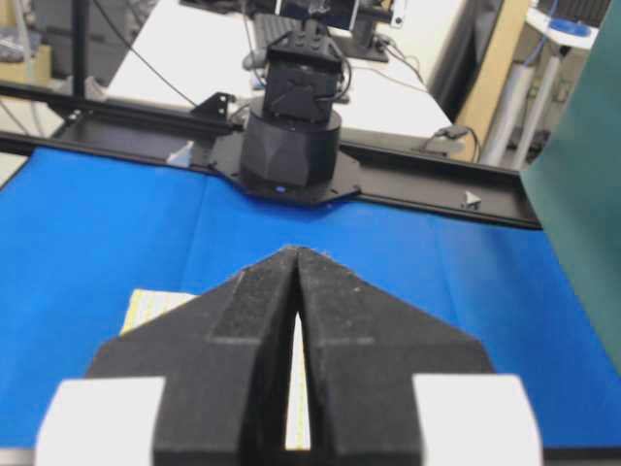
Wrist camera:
**Relative to the camera, is the spot at 619,215 farther off than the spot at 73,127?**
no

**Can you tell me whether the spot at 614,277 or the spot at 559,164 is closer to the camera?**
the spot at 614,277

**What is the true 3D distance from the spot at 500,190 to the spot at 614,277?**
around 37.7 cm

**How far apart, point to point, are the spot at 619,215 and the spot at 360,101?**
around 72.8 cm

**what's the gap in depth from the spot at 161,186 to the spot at 360,101**
around 49.7 cm

**What's the camera's distance to the spot at 500,190?**
around 101.5 cm

